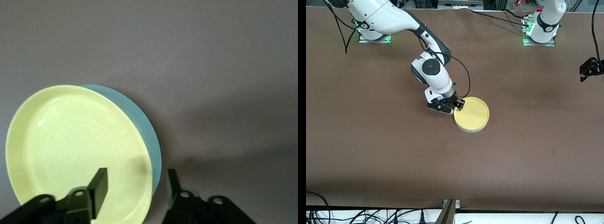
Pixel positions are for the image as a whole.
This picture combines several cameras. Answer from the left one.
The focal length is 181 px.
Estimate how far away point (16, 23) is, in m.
0.251
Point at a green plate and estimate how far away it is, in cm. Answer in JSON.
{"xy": [147, 130], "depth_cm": 20.0}
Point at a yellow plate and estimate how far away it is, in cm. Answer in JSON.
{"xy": [69, 144], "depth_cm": 22.4}
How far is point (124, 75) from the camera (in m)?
0.213
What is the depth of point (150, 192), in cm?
18.3
